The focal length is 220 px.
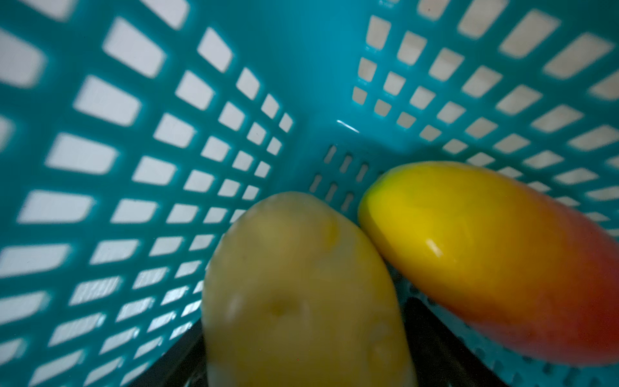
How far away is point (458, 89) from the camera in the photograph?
6.5 centimetres

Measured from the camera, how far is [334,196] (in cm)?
10.7

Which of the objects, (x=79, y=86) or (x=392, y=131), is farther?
(x=392, y=131)

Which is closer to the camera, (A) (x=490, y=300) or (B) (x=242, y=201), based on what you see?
(A) (x=490, y=300)

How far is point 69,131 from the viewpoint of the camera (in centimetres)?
3.8

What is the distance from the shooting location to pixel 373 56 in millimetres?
70

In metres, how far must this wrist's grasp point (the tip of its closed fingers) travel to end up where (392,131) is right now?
0.081

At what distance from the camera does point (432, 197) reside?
0.209 ft

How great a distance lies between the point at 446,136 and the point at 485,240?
0.040m

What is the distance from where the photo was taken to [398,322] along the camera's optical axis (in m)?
0.069

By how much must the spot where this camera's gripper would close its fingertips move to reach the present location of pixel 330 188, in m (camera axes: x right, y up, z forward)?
(0.008, 0.050, 0.014)

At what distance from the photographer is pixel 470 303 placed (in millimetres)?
62

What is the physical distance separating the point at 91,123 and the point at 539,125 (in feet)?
0.350

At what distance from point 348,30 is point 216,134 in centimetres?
4.9

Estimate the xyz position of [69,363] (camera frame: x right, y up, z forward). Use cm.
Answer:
(-6.6, -4.3, 5.8)

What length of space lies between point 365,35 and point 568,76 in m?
0.049

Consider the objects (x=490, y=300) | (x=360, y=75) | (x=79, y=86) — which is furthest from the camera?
(x=360, y=75)

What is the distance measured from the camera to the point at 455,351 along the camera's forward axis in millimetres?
61

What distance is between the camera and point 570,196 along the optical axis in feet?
0.250

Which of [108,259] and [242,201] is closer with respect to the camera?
[108,259]

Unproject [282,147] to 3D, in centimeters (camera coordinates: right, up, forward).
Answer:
(-1.6, 1.7, 9.8)

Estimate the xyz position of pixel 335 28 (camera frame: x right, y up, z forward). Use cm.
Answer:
(0.5, 4.4, 6.3)

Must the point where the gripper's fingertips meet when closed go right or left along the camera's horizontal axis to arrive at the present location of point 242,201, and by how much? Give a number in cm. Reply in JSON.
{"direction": "left", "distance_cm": 3.0}

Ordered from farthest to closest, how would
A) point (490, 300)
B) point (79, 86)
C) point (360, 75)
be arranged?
point (360, 75), point (490, 300), point (79, 86)

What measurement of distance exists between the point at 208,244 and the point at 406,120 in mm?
91

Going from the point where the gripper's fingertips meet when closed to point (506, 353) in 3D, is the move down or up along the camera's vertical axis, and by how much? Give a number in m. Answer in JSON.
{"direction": "down", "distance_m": 0.020}
